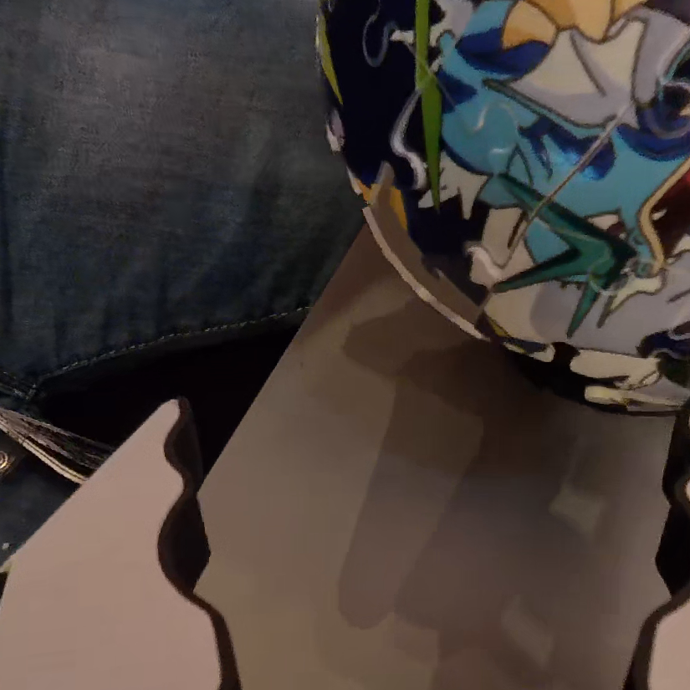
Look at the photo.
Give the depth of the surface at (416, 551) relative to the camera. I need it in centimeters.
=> I'd say 16.4 centimeters.
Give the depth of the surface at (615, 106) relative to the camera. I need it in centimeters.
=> I'd say 8.5 centimeters.
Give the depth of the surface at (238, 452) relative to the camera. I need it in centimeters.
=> I'd say 19.5 centimeters.
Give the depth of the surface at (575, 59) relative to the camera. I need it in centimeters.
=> I'd say 8.6 centimeters.
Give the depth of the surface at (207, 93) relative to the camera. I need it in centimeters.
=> I'd say 35.6 centimeters.
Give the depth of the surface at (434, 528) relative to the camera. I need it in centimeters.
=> I'd say 16.6 centimeters.
